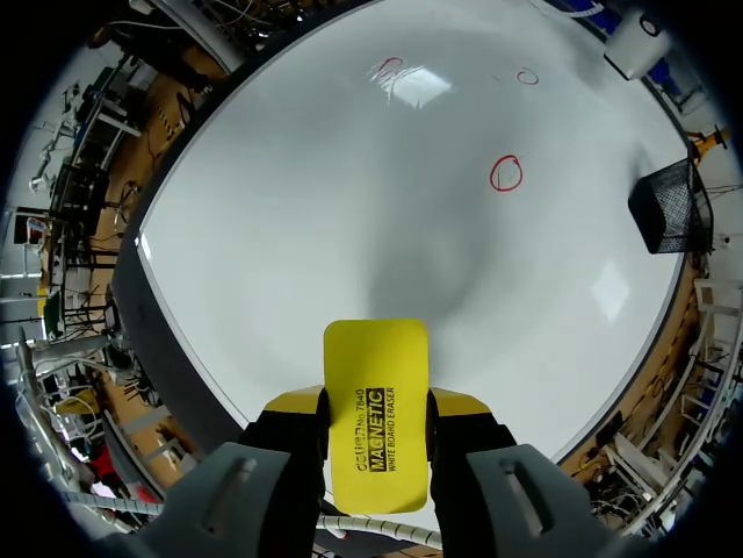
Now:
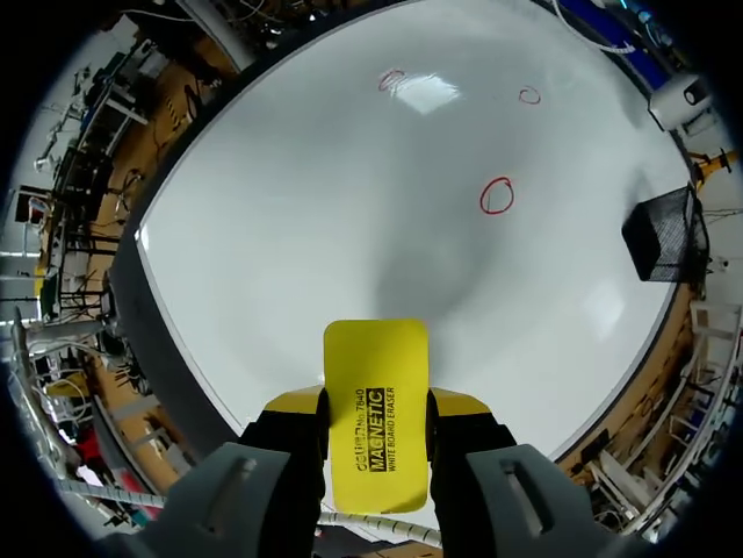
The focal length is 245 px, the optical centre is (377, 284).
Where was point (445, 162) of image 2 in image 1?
[447, 145]
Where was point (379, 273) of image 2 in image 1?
[389, 261]
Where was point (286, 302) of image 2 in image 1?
[294, 299]
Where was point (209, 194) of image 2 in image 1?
[208, 196]
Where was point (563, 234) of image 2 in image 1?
[570, 211]
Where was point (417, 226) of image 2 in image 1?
[424, 210]
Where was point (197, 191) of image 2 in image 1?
[196, 194]
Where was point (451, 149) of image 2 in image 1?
[451, 133]
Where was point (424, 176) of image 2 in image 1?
[427, 160]
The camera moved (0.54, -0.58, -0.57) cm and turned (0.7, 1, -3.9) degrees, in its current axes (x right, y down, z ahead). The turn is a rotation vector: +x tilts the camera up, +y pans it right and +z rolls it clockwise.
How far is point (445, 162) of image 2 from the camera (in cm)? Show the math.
In image 1: (447, 145)
Lens distortion: too large to triangulate
Depth: about 18.1 cm
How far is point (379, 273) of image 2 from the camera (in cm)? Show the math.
In image 1: (389, 261)
Lens distortion: small
Without the rotation = (389, 261) rotated by (-0.7, -1, 3.9) degrees = (386, 265)
Disparity in y = 265 - 273 = -8 px, too small to triangulate
Depth: about 18.9 cm
